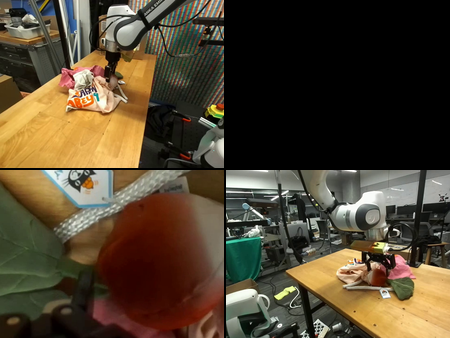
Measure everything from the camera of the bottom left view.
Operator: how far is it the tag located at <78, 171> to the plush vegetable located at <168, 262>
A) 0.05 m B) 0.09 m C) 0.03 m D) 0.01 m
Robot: B)
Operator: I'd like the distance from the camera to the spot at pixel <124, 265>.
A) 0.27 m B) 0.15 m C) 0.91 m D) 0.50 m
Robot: B)
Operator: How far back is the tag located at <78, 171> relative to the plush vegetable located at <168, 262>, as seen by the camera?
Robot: 0.05 m
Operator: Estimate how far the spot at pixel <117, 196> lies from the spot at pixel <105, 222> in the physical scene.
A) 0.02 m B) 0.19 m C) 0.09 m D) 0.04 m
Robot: A)
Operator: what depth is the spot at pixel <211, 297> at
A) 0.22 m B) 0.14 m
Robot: B)
